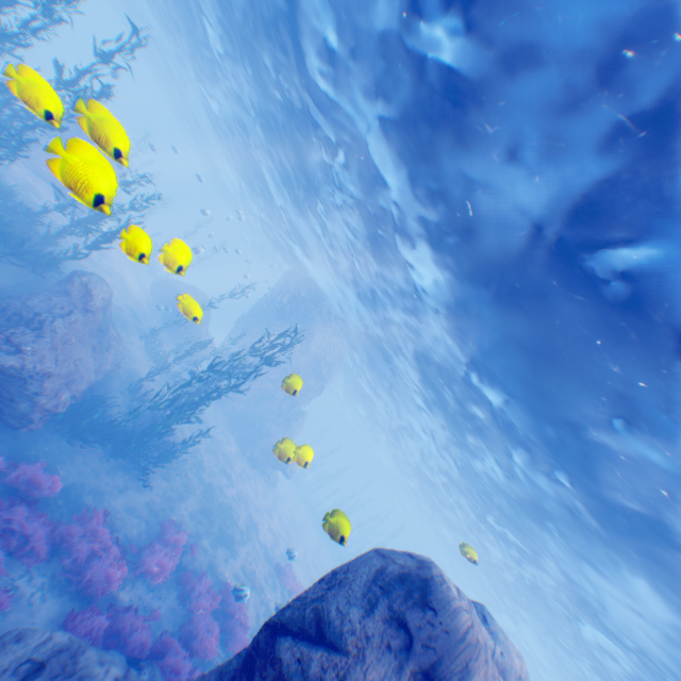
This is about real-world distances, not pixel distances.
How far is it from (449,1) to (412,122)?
2856 mm

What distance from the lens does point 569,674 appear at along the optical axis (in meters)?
28.0

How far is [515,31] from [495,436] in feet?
48.5

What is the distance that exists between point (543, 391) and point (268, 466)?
73.4 ft

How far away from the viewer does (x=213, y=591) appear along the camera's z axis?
12.1m

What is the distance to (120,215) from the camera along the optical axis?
34.4 metres

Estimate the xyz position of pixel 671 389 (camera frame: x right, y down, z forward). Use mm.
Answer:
(7183, 1072, 7379)

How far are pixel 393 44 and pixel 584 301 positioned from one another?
8.11 meters

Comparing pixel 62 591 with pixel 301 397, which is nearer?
pixel 62 591

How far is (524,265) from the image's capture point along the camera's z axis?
9039mm

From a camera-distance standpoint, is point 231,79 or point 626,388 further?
point 231,79

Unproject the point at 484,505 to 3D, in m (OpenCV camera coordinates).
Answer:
(9.87, 11.33, 23.31)

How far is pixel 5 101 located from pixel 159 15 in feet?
79.2

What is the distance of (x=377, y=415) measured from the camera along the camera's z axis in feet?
132

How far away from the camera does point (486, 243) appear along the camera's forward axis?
9773mm

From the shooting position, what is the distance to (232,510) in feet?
59.3

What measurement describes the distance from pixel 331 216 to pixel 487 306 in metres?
11.0

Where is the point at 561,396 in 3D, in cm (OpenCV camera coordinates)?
(685, 173, 1056)

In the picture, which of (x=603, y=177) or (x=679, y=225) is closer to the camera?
(x=679, y=225)

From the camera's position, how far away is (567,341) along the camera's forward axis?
9.15 metres

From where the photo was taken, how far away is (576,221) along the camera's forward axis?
7199 millimetres

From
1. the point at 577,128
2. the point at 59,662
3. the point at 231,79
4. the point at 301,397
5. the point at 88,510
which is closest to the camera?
the point at 59,662

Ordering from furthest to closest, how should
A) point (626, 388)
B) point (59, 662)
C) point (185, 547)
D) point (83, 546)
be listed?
point (185, 547)
point (83, 546)
point (626, 388)
point (59, 662)
